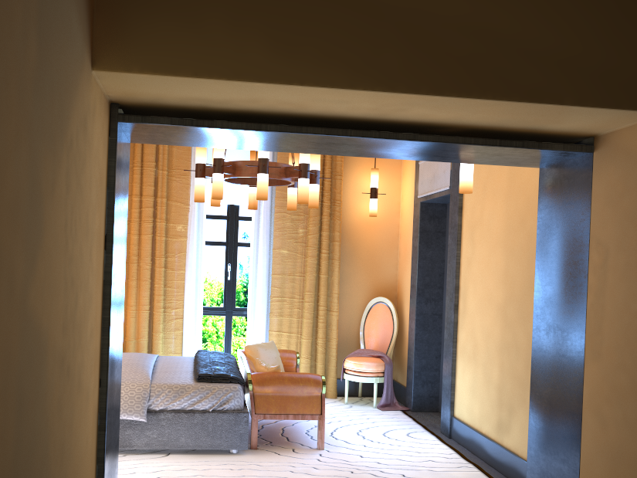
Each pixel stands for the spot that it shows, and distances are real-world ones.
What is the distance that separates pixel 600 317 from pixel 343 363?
4.03 m

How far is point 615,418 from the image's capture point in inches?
132

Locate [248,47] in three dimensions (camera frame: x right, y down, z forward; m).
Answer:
(-0.29, -0.78, 2.83)

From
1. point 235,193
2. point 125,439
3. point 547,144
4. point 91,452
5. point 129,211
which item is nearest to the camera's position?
point 91,452

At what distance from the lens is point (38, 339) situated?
1958 millimetres

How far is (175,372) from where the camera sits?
5448 mm

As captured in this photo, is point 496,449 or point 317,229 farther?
point 317,229

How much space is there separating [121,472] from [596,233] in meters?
3.33

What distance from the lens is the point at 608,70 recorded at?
310cm

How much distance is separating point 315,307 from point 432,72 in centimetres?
486

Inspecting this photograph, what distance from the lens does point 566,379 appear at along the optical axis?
12.5ft

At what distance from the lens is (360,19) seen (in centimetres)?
292

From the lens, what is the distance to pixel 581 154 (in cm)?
375

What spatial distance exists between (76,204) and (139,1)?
0.88 metres

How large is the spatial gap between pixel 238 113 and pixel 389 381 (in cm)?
446

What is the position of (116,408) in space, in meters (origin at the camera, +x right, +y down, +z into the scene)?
(-1.09, 0.92, 3.62)

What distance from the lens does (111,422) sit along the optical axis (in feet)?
11.2

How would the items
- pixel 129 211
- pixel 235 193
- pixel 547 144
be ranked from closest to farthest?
pixel 547 144 → pixel 129 211 → pixel 235 193

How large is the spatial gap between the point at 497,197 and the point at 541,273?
4.32ft

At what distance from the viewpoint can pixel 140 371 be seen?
17.3ft

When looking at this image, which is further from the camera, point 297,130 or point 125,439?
point 125,439

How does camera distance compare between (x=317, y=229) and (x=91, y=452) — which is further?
(x=317, y=229)

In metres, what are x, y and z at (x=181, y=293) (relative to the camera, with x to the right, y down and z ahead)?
(-1.48, 0.59, 7.31)
